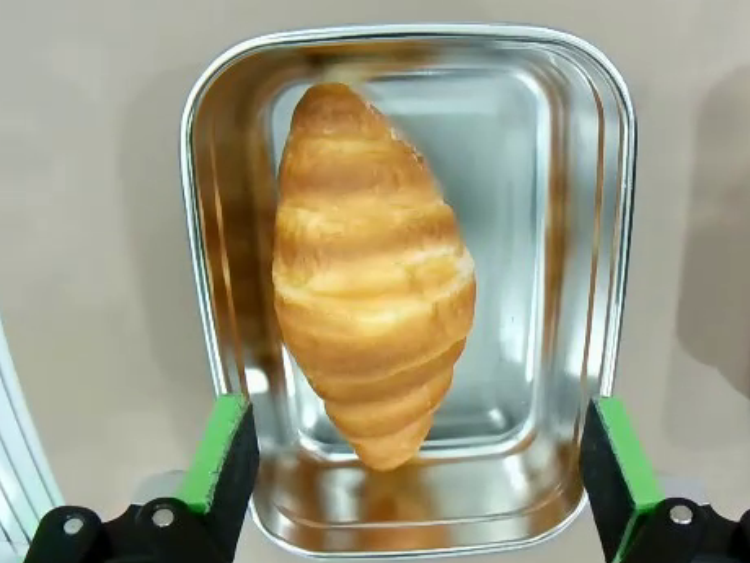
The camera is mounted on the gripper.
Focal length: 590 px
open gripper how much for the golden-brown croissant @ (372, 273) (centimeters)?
Best guess: 6.6 centimeters.
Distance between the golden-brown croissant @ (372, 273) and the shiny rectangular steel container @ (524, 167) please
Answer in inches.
Roughly 2.9 inches.
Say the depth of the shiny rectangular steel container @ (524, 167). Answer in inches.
About 8.4 inches.
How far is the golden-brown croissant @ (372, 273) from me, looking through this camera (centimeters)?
I'd estimate 17.7 centimeters.
